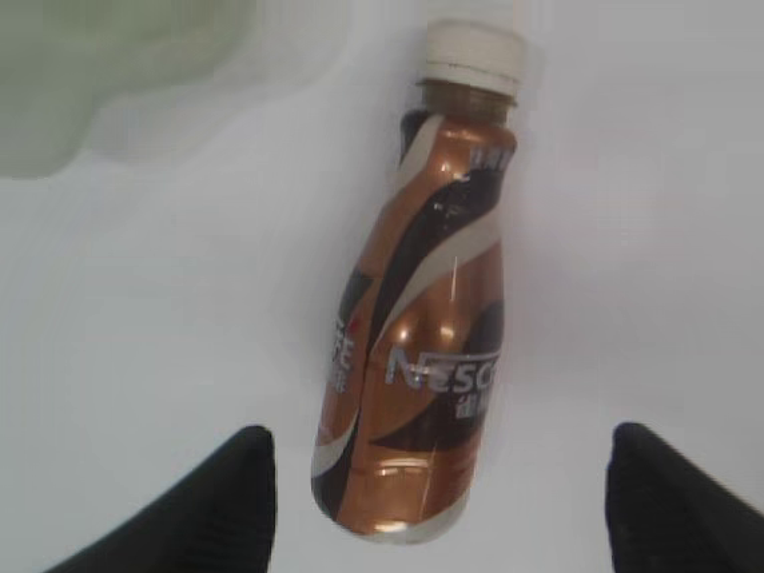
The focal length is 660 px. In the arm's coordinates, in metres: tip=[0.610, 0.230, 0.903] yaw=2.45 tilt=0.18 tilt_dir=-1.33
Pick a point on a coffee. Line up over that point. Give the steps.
Coffee: at (417, 286)
Going straight down, the gripper lands at: (478, 329)
Gap right in the picture ≈ -0.018 m
Gap up in the picture ≈ 0.014 m
Picture right, in the arm's axes = (cos(yaw), sin(yaw)) = (cos(2.45), sin(2.45)) = (-0.770, 0.638)
Picture up, in the arm's axes = (-sin(yaw), cos(yaw)) = (-0.638, -0.770)
Move = gap right × picture right + gap up × picture up = -0.018 × (-0.770, 0.638) + 0.014 × (-0.638, -0.770) = (0.005, -0.022) m
Target = tip + move = (0.610, 0.230) + (0.005, -0.022) = (0.615, 0.208) m
Distance to move = √(0.005² + (-0.022)²) = 0.023 m
Lined up to begin with (within 0.02 m)? 0.023 ≥ 0.02, so no
